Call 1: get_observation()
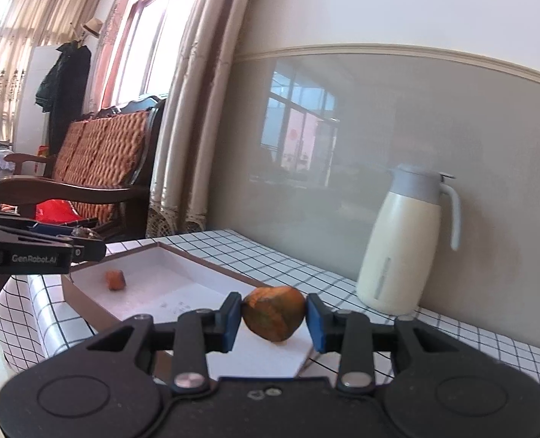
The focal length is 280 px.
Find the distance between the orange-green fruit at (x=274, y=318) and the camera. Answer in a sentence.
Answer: In this image, the depth of the orange-green fruit at (x=274, y=318) is roughly 0.130 metres.
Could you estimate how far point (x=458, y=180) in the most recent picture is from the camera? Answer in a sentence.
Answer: The depth of point (x=458, y=180) in the most recent picture is 0.489 metres.
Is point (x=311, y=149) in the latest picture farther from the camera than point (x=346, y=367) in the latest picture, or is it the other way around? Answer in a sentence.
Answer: Between point (x=311, y=149) in the latest picture and point (x=346, y=367) in the latest picture, the more distant from the lens is point (x=311, y=149) in the latest picture.
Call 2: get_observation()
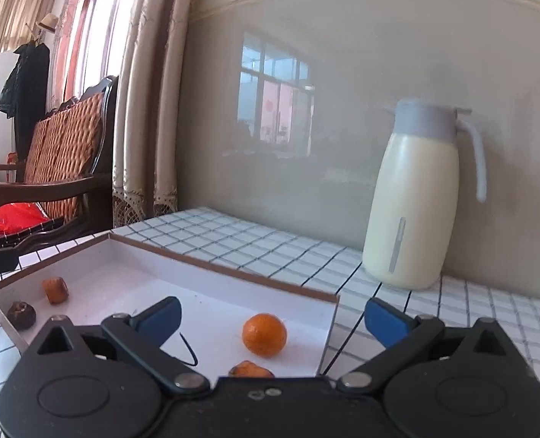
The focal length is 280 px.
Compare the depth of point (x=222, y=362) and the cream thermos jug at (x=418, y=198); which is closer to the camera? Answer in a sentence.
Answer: Point (x=222, y=362) and the cream thermos jug at (x=418, y=198) differ in depth, and the closer of them is point (x=222, y=362).
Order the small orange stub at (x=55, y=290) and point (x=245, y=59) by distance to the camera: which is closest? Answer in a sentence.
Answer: From the camera's viewpoint, the closer of the small orange stub at (x=55, y=290) and point (x=245, y=59) is the small orange stub at (x=55, y=290).
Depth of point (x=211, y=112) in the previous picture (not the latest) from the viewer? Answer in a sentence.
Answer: Point (x=211, y=112) in the previous picture (not the latest) is at a depth of 0.793 metres.
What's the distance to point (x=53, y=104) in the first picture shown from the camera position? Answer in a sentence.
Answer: The camera depth at point (x=53, y=104) in the first picture shown is 1.696 metres.
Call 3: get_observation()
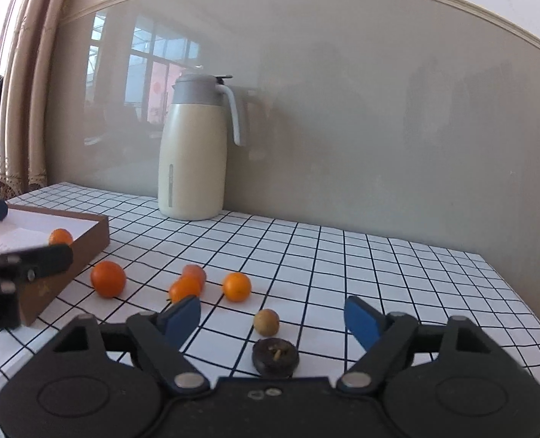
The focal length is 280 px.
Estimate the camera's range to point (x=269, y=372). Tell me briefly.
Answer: The camera is separated from point (x=269, y=372) by 0.202 metres.
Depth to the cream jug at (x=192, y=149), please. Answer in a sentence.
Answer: The estimated depth of the cream jug at (x=192, y=149) from the camera is 0.485 metres.
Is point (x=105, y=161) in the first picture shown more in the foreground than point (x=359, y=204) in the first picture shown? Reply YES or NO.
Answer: NO
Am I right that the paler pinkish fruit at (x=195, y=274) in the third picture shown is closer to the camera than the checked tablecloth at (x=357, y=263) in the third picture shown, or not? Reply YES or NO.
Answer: YES
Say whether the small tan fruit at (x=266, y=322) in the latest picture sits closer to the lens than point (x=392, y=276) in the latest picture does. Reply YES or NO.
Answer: YES
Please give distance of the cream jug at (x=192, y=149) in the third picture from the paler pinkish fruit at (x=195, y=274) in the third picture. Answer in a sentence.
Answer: The Euclidean distance from the cream jug at (x=192, y=149) in the third picture to the paler pinkish fruit at (x=195, y=274) in the third picture measures 0.261 metres.
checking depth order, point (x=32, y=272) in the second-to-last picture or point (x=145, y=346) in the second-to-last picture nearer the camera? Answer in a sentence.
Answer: Looking at point (x=32, y=272) in the second-to-last picture and point (x=145, y=346) in the second-to-last picture, the camera sits closer to point (x=145, y=346) in the second-to-last picture.
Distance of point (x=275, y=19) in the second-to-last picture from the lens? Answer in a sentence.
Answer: Point (x=275, y=19) in the second-to-last picture is at a depth of 0.535 metres.
